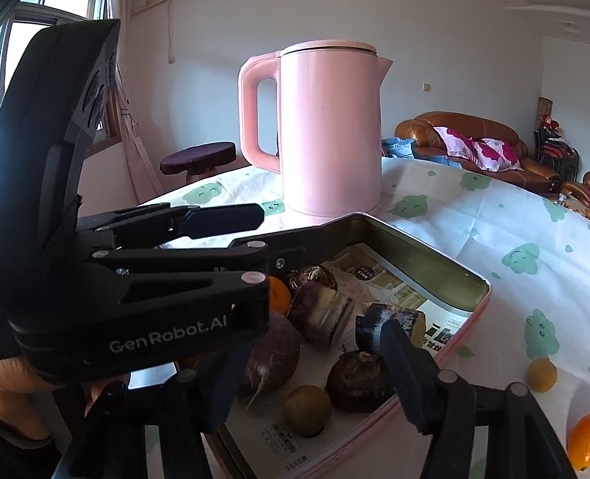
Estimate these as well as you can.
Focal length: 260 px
**For this image, determine the depth of the surface at (x=202, y=294). Give it in cm.**
6.2 centimetres

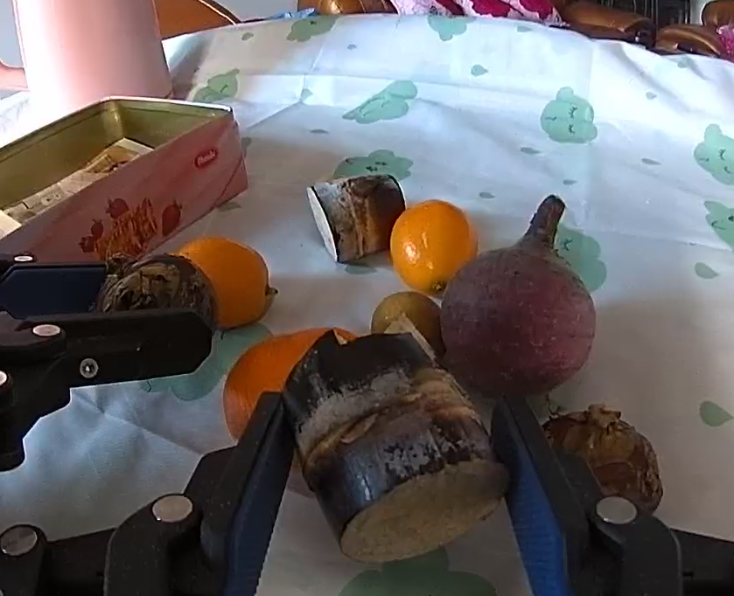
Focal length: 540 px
**For this image, determine the depth of the surface at (x=90, y=196). Give it in cm.**
22.0 centimetres

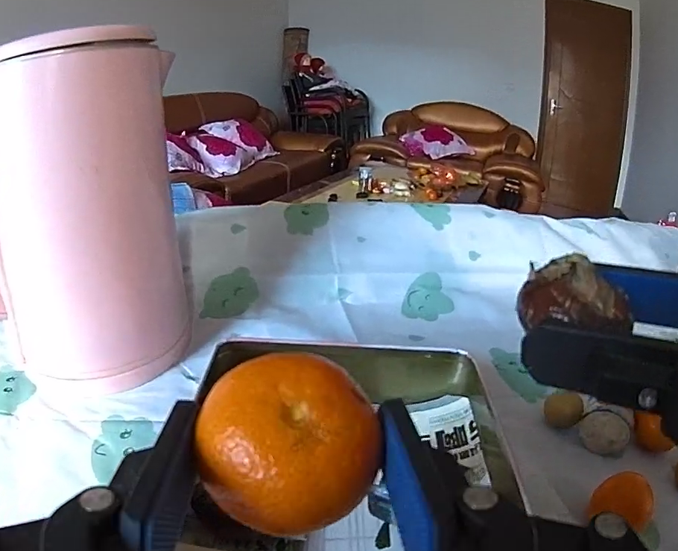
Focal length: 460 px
**For this image, determine the depth of the surface at (x=413, y=303). Give it in cm.**
40.5 centimetres

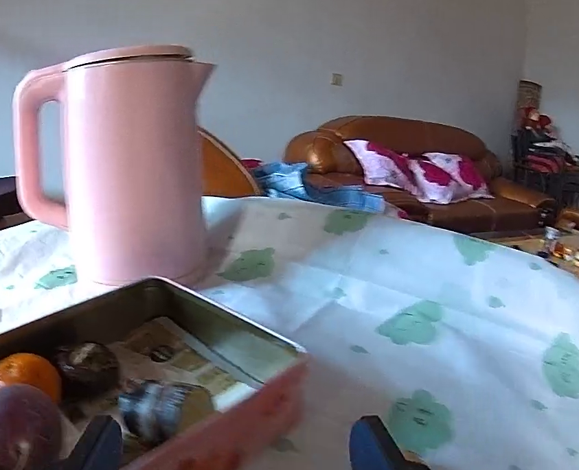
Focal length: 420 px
**For this image, determine the depth of the surface at (x=253, y=412). Give it in cm.**
19.1 centimetres

